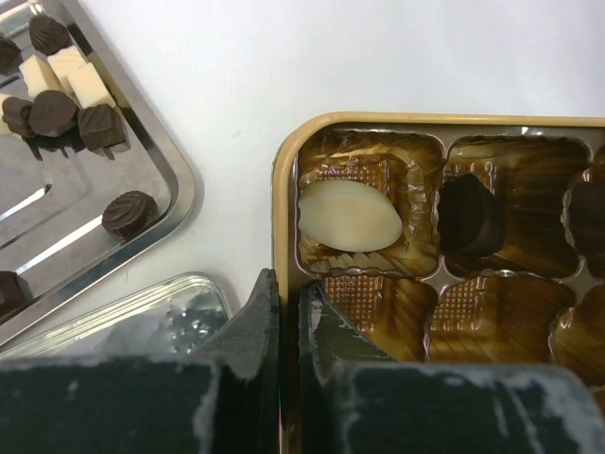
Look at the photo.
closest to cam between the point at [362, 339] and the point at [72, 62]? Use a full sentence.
Of the point at [362, 339] and the point at [72, 62], the lower depth value goes to the point at [362, 339].

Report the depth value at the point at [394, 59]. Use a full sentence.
The point at [394, 59] lies at roughly 306 mm from the camera.

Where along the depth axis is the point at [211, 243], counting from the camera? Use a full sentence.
The point at [211, 243] lies at roughly 264 mm from the camera.

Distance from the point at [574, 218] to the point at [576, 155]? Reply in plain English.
Straight-line distance, the point at [576, 155] to the point at [574, 218]: 23 mm.

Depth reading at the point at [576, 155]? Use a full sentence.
By my estimate, the point at [576, 155] is 145 mm from the camera.

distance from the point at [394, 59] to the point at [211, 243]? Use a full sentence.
The distance of the point at [394, 59] from the point at [211, 243] is about 192 mm.

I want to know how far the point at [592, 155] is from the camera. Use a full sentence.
The estimated depth of the point at [592, 155] from the camera is 143 mm.

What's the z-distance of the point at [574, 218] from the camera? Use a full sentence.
From the viewpoint of this photo, the point at [574, 218] is 151 mm away.

